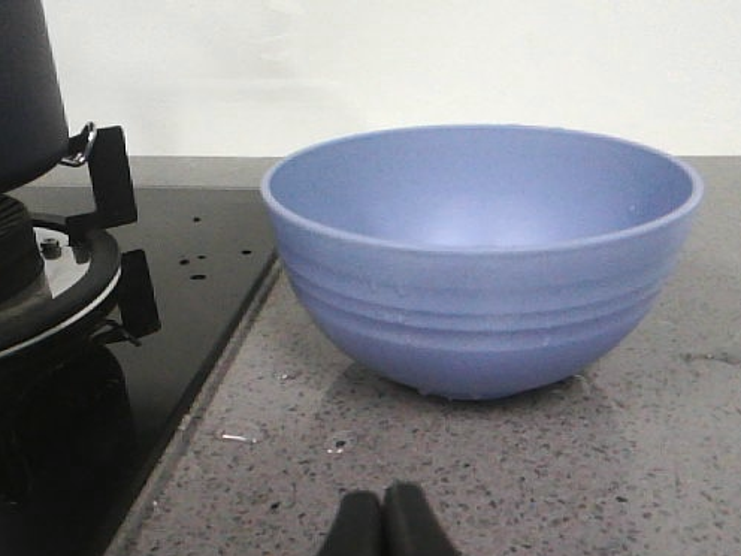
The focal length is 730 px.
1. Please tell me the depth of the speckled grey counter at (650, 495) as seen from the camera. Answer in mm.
About 218 mm.
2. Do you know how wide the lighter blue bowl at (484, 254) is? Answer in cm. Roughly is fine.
About 12 cm.
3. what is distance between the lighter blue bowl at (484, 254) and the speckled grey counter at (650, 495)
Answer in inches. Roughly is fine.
About 4 in.
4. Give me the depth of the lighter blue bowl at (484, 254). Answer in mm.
About 188 mm.
